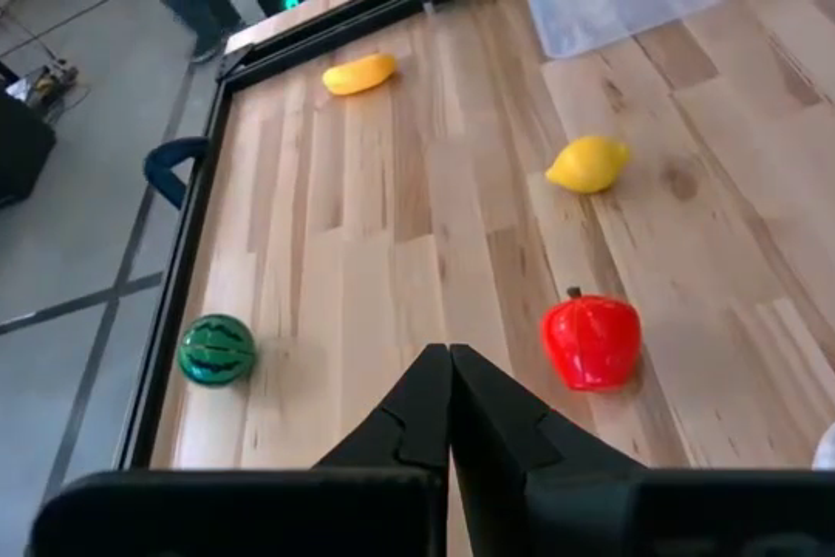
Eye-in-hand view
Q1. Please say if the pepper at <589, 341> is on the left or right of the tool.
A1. right

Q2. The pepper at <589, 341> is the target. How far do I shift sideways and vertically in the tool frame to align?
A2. right: 0.09 m; down: 0.08 m

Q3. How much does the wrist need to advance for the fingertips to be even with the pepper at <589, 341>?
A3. roughly 0.17 m

